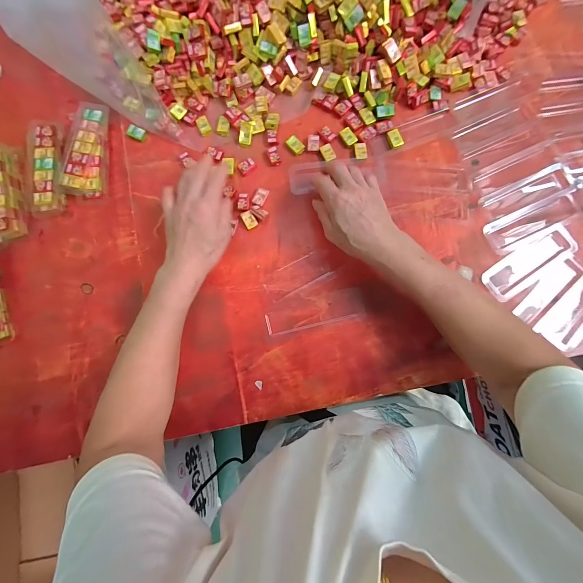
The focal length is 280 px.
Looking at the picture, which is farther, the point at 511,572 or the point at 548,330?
the point at 548,330

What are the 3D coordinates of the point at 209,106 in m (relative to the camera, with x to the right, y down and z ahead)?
(-0.126, -0.284, 0.428)

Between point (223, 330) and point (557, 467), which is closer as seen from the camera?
point (557, 467)

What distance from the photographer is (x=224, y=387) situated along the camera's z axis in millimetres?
370

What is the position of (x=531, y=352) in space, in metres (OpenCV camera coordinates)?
(0.232, 0.059, 0.269)

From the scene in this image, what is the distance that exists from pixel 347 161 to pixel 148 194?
29.7 cm

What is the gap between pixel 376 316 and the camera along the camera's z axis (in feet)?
1.236

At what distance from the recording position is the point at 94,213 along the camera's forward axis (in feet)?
1.333

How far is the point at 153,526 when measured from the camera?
21.7cm

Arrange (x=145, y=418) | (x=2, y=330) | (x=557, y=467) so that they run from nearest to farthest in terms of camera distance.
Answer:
(x=557, y=467) < (x=145, y=418) < (x=2, y=330)

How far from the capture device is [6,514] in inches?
26.19

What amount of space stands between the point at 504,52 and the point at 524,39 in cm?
4.2

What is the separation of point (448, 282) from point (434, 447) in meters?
0.164

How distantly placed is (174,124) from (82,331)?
1.064 feet

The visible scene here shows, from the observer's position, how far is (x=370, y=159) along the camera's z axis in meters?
0.408

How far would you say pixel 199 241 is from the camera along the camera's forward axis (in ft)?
1.057

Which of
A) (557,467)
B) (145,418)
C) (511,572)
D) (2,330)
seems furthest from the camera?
(2,330)

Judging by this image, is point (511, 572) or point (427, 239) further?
point (427, 239)

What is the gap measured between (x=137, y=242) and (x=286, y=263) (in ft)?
0.715

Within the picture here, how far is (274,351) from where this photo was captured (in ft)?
1.232

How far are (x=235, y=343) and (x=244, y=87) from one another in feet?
1.247

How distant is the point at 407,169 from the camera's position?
1.346ft

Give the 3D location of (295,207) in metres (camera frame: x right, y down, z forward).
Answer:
(0.006, -0.121, 0.401)
